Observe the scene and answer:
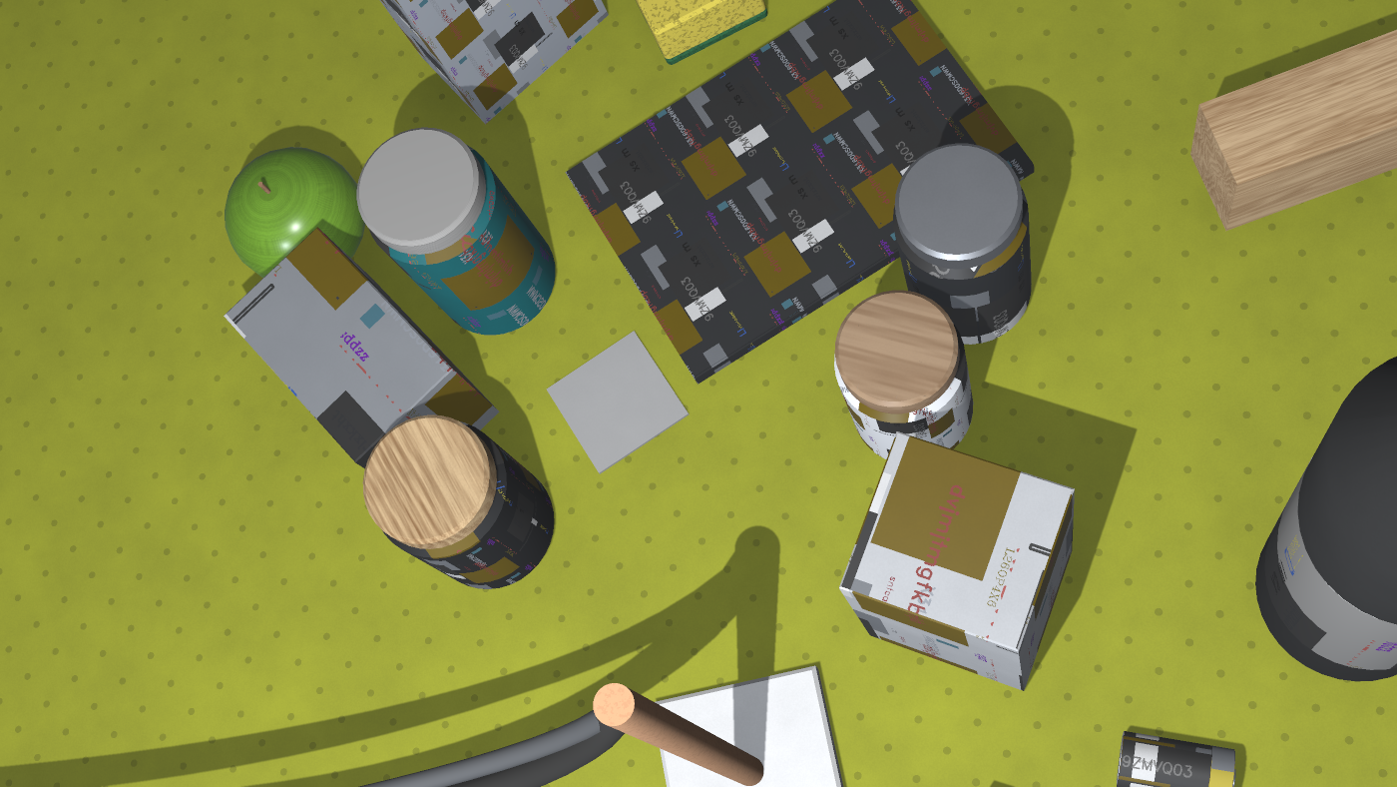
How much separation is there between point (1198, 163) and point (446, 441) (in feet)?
1.324

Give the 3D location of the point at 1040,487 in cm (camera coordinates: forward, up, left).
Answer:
(72.6, -3.9, -14.3)

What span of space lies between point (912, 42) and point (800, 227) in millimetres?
119

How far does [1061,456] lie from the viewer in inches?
33.87

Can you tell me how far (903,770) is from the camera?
832mm

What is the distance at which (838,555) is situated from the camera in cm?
86.8

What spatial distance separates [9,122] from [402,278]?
0.281 metres

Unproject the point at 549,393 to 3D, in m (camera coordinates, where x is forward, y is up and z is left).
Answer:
(0.921, 0.000, 0.079)

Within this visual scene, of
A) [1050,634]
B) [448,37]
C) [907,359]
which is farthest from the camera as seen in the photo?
[448,37]

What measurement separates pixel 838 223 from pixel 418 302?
9.26 inches

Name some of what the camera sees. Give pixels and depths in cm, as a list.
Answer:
- tile (617, 401): 91.2 cm

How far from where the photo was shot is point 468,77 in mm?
933

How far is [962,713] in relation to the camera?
2.736ft

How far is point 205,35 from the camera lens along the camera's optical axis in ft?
3.388

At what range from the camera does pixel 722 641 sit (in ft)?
2.844

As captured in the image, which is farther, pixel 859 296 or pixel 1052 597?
pixel 859 296

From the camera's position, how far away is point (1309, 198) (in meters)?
0.871

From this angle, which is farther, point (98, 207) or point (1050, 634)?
point (98, 207)
